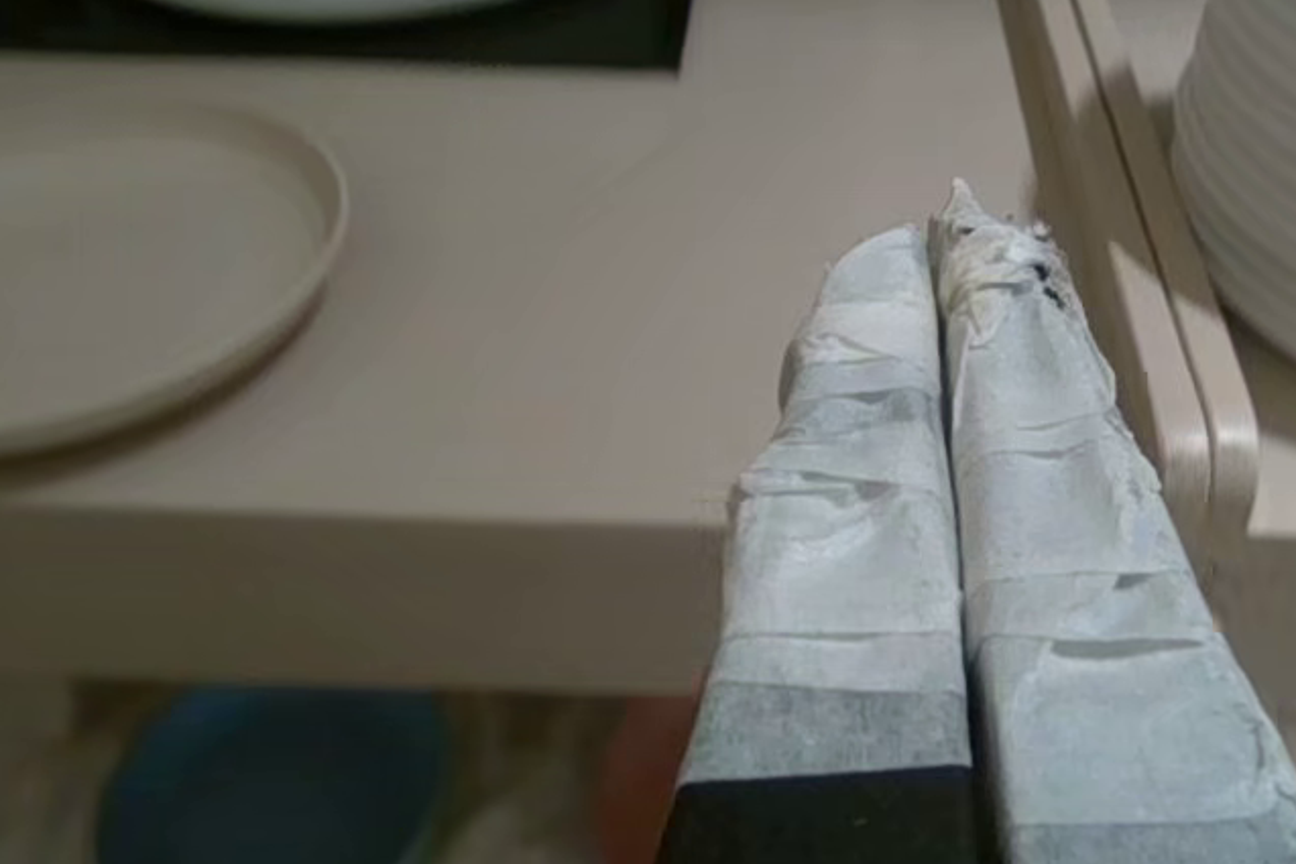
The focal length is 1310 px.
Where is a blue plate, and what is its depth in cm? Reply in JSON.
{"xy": [275, 787], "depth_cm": 76.0}
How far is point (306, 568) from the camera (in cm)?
39.1
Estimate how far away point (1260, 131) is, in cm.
42.1
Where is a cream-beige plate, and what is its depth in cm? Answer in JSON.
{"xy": [49, 265], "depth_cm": 45.8}
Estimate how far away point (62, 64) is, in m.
0.56
